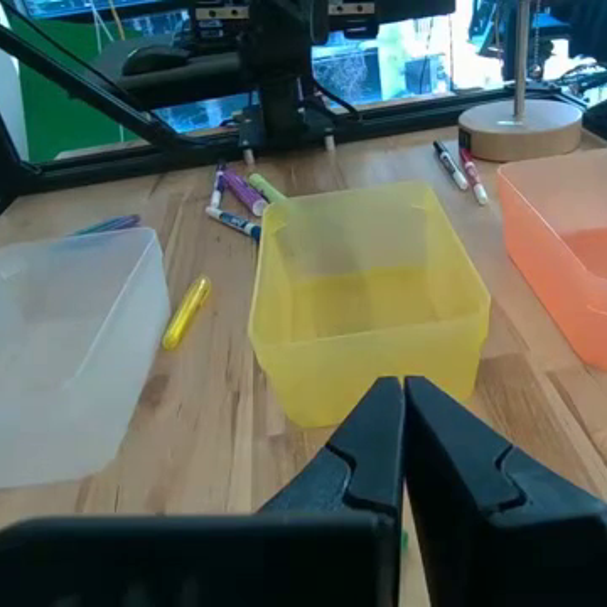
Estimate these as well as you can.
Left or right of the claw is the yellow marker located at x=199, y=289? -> left
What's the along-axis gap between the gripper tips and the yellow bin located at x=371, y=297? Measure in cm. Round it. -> 29
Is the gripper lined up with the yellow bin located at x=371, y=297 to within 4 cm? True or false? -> False
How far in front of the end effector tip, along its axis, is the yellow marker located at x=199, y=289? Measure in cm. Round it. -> 32
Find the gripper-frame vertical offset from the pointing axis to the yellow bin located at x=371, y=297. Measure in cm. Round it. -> down: 8
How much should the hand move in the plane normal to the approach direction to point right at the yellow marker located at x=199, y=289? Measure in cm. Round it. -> left: 13, then down: 9
